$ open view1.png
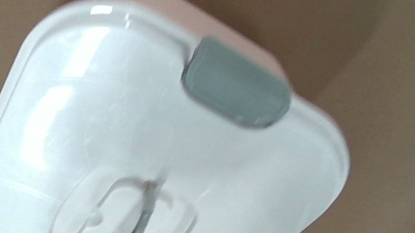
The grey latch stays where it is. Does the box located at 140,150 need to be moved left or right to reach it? right
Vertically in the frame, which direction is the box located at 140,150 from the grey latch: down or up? down
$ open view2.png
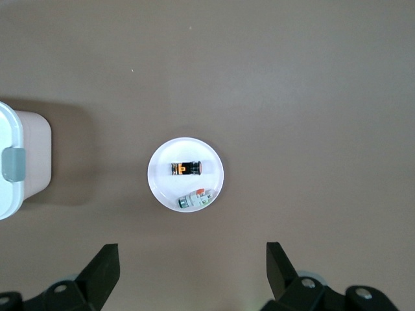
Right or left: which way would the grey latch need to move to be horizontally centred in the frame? right
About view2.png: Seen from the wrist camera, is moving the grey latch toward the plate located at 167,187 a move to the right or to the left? right
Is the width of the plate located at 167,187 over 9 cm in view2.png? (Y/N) Y
